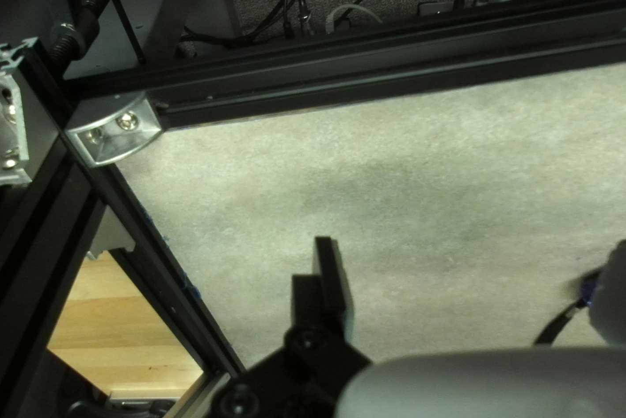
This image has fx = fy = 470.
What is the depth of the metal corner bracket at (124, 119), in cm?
18.5
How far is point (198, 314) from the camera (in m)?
0.30
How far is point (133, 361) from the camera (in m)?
0.40
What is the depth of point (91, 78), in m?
0.19
